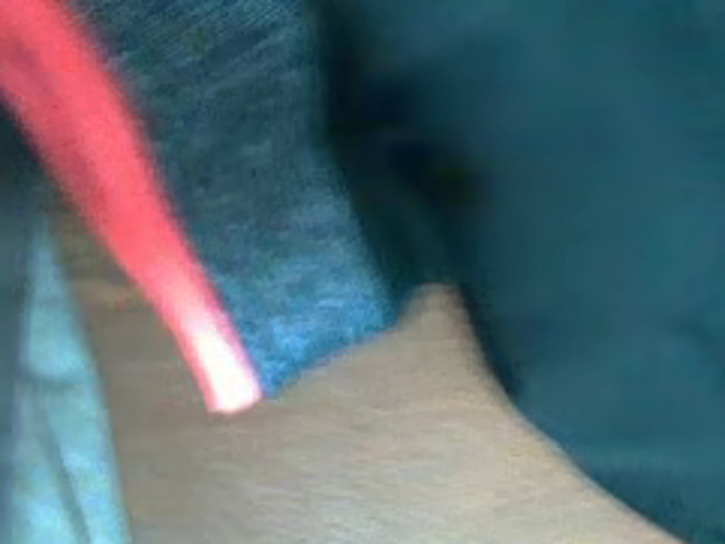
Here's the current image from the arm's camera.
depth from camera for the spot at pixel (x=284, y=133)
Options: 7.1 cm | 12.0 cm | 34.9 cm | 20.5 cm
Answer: 20.5 cm
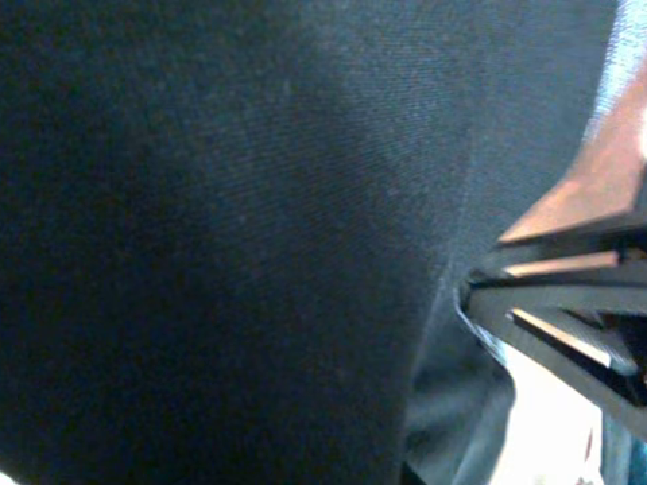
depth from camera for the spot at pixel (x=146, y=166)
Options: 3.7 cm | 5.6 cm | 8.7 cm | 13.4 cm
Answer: 8.7 cm
